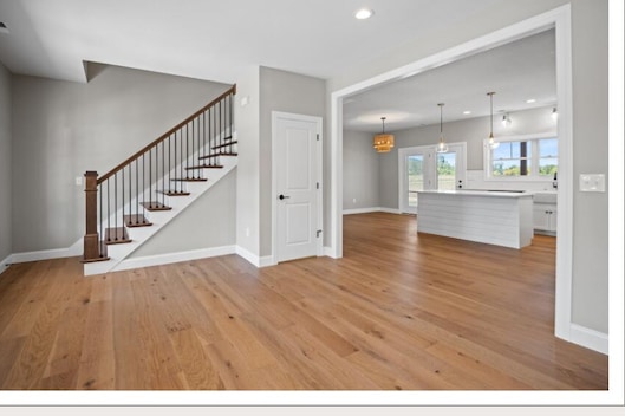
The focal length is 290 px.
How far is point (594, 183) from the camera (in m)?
1.760
